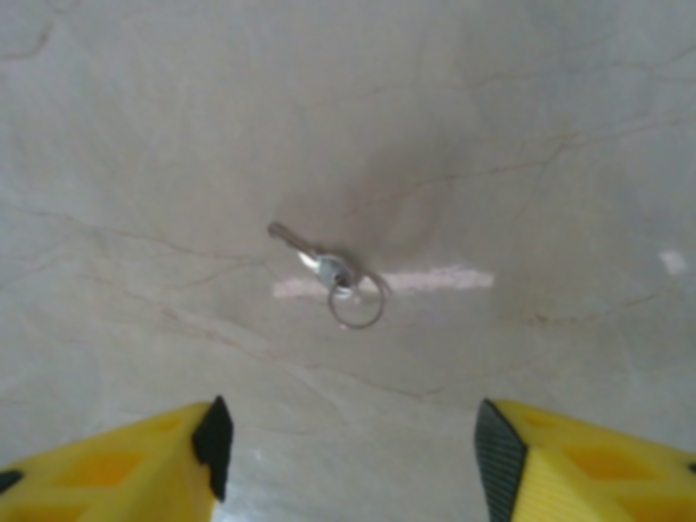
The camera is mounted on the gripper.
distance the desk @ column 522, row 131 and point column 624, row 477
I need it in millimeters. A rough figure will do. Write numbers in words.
Sixty-six millimetres
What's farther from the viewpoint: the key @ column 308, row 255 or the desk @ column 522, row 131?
The key
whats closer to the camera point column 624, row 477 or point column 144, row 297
Point column 624, row 477
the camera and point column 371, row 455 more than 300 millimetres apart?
No
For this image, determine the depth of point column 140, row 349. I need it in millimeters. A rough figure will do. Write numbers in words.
One hundred sixty-eight millimetres
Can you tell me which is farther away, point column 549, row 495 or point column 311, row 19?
Point column 311, row 19
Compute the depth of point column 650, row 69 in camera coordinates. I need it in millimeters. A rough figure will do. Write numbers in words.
Seventy-eight millimetres
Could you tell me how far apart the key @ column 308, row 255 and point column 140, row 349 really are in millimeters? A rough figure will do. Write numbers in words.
Ninety-two millimetres
